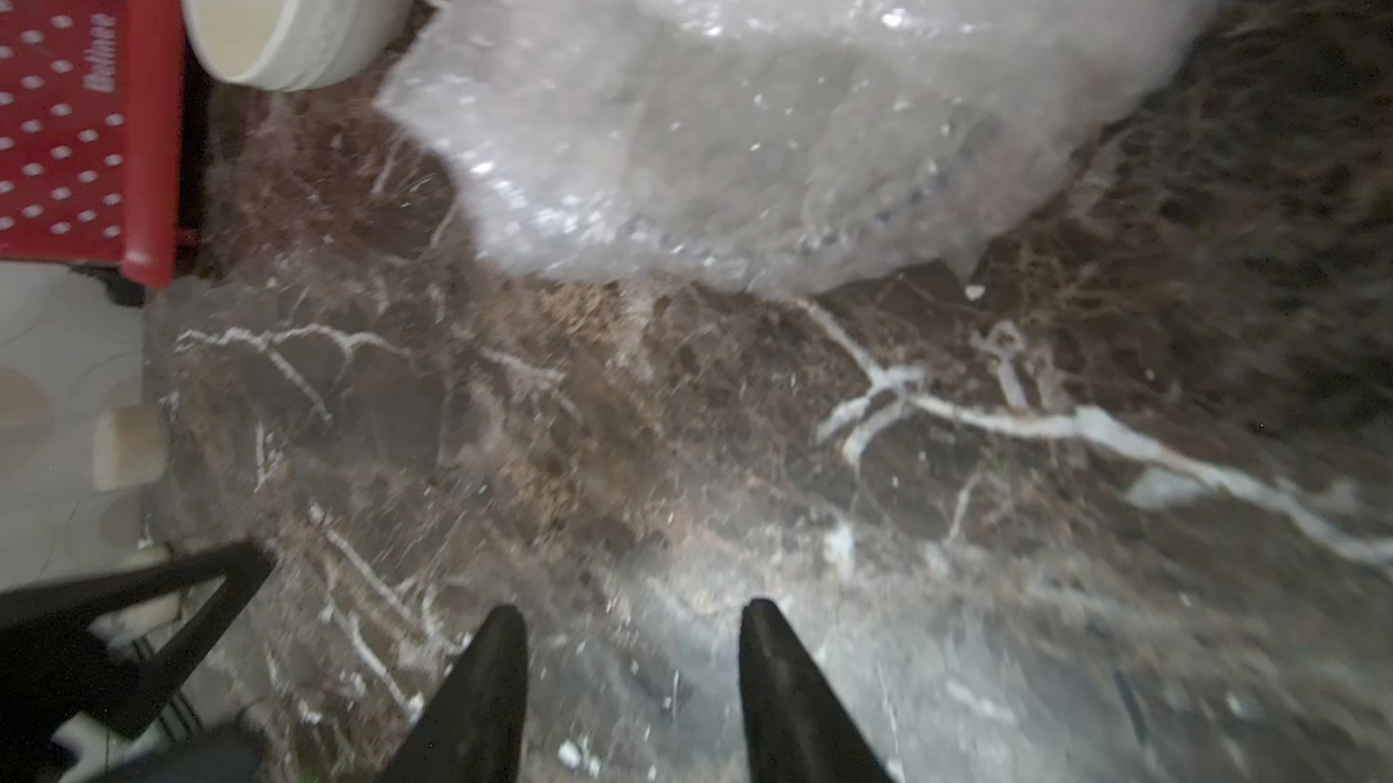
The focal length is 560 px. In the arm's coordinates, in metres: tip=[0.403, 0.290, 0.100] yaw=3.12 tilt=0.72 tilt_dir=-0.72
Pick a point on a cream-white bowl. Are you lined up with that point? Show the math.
Cream-white bowl: pixel (296, 39)
Going straight down, the gripper lands at: (799, 490)
Gap right in the image ≈ -0.179 m
Gap up in the image ≈ 0.147 m
Image right, in the arm's axes = (cos(yaw), sin(yaw)) = (cos(3.12), sin(3.12)) = (-1.000, 0.022)
Image up, in the arm's axes = (-sin(yaw), cos(yaw)) = (-0.022, -1.000)
Move = gap right * image right + gap up * image up = -0.179 * (-1.000, 0.022) + 0.147 * (-0.022, -1.000) = (0.176, -0.151) m
New position = tip + move = (0.403, 0.290) + (0.176, -0.151) = (0.579, 0.139) m
Distance to move = sqrt(0.176^2 + (-0.151)^2) = 0.232 m
Lined up (within 0.02 m)? 0.232 >= 0.02, so no
